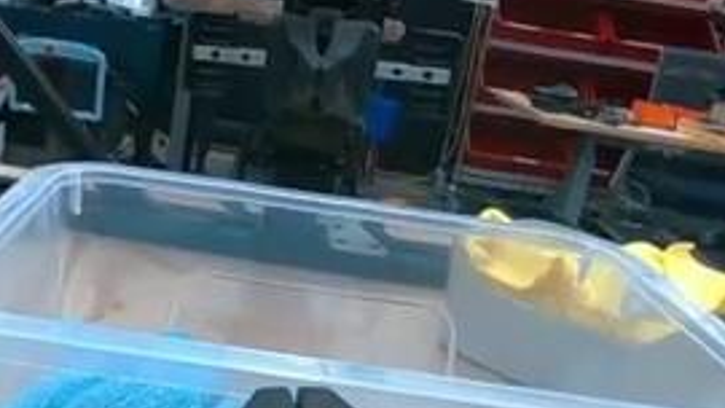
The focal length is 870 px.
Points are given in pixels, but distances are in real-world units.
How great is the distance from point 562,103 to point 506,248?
292.3 cm

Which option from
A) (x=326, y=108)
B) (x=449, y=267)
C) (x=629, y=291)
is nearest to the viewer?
(x=629, y=291)

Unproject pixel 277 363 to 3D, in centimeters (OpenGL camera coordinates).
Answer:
(-2.1, -3.9, -21.2)

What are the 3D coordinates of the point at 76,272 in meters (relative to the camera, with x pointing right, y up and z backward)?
(-0.125, -0.030, -0.368)

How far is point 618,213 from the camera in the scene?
3837 mm

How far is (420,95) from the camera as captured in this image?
629mm

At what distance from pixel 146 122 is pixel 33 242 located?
2.46 m

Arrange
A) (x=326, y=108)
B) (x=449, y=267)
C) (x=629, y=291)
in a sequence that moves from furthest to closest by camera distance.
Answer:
(x=326, y=108), (x=449, y=267), (x=629, y=291)

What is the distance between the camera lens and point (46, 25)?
2.53 m

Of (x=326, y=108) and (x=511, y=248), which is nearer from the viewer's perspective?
(x=511, y=248)

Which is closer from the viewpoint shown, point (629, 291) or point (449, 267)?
point (629, 291)

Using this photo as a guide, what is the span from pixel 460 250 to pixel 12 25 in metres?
2.46

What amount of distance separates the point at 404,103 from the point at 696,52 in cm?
353.3

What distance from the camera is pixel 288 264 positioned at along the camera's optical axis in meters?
0.40

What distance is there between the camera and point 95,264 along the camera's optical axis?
1.226 ft

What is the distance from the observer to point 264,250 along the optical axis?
391mm

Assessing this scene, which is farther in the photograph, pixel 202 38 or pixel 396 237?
pixel 202 38

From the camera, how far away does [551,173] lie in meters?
3.85

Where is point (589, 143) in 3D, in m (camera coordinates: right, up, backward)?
(0.786, 0.207, -3.303)

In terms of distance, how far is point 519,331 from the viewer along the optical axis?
41.1 centimetres

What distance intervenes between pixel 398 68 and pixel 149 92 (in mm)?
2155

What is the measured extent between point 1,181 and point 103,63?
1.85 m

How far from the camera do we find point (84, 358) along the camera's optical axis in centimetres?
20.4
